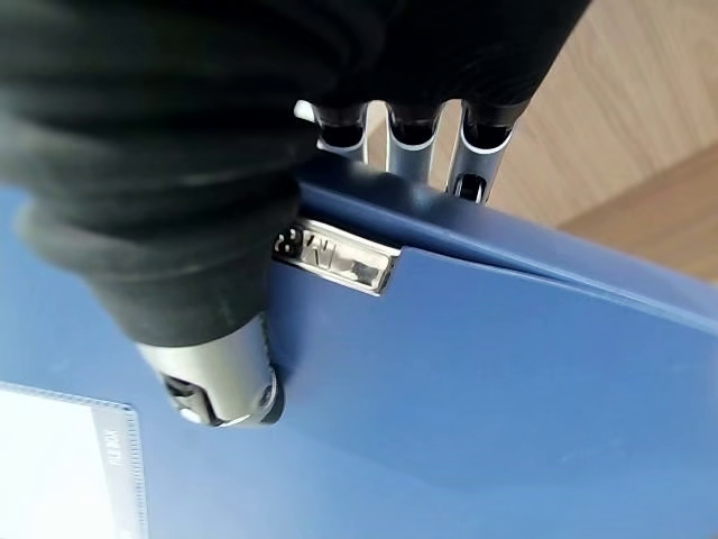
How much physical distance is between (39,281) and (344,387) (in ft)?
0.312

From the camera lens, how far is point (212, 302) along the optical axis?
0.236 ft

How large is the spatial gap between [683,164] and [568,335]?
2.023 ft

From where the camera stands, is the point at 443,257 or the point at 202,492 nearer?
the point at 443,257

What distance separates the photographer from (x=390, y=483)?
115 mm

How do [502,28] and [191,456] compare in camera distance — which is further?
[191,456]

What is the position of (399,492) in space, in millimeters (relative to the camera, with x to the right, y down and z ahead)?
(19, 68, 116)

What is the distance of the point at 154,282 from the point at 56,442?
12.3cm

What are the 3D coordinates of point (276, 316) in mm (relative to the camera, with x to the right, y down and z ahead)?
(-18, 9, 97)

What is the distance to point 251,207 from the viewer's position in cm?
6.7

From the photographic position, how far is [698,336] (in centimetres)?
8.0

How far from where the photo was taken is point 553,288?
80 millimetres

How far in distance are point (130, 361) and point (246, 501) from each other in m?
0.069

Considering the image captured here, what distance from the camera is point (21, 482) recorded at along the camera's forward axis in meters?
0.147

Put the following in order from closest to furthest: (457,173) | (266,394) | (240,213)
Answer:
(240,213) → (266,394) → (457,173)

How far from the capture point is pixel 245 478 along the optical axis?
5.19 inches

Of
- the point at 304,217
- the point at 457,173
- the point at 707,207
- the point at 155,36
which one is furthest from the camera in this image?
the point at 707,207

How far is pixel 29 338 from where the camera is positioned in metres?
0.114

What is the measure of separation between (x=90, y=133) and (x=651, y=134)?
67.7 cm

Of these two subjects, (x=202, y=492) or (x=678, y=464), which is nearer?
(x=678, y=464)

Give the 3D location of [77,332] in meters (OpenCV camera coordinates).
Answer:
(-0.083, 0.015, 0.112)

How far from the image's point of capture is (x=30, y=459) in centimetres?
14.0
